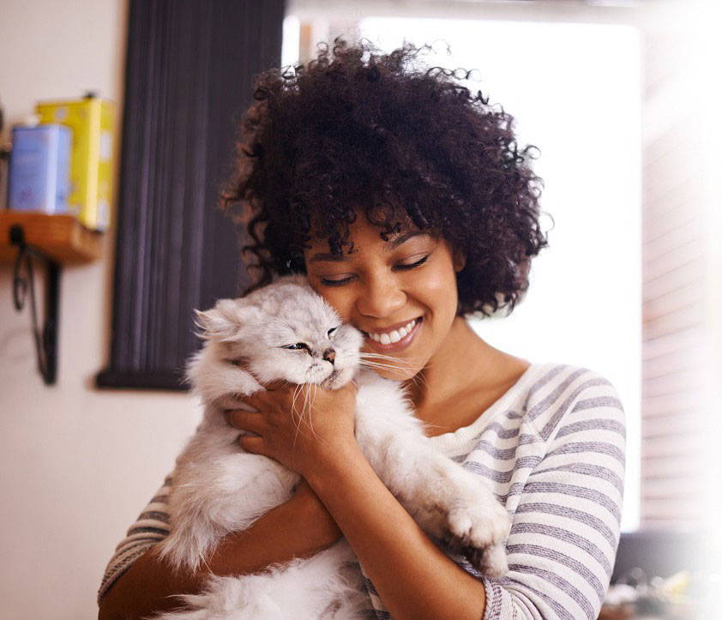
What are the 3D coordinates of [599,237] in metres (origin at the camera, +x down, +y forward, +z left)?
(-0.29, 2.59, -0.97)

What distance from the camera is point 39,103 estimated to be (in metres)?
2.28

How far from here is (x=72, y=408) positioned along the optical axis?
2.33 metres

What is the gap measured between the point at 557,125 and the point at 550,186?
263 millimetres

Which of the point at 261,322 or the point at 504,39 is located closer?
the point at 261,322

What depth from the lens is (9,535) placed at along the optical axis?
2.28 meters

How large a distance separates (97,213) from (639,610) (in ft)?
7.36

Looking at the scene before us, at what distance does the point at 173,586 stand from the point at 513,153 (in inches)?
43.7

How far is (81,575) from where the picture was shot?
2238 mm

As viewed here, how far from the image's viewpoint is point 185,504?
3.87 feet

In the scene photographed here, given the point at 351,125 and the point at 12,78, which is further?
the point at 12,78

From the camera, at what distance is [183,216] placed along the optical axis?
238 cm

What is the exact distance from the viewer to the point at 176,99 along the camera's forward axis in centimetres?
240

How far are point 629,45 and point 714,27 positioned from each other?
352mm

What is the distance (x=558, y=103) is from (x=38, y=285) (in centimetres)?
217

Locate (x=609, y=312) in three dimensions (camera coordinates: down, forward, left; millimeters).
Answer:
(10, 2561, -999)

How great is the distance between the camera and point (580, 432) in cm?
112

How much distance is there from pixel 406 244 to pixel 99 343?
1.57m

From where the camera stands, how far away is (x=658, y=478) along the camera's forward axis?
2.58m

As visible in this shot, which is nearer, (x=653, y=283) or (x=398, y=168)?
(x=398, y=168)

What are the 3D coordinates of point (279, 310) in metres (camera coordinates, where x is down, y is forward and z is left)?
(0.00, 1.30, 0.17)
